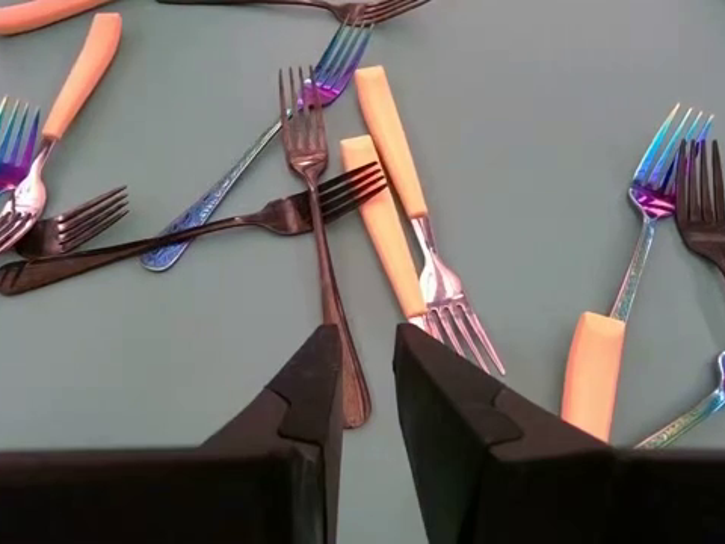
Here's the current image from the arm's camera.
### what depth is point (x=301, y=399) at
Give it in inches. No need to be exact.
3 in

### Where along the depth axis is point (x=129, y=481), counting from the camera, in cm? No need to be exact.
3 cm

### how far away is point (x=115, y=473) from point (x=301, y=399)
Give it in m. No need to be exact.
0.04 m

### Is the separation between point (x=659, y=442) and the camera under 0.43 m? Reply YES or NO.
YES

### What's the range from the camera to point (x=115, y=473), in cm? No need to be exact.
3 cm

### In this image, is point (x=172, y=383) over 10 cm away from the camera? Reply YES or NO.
YES

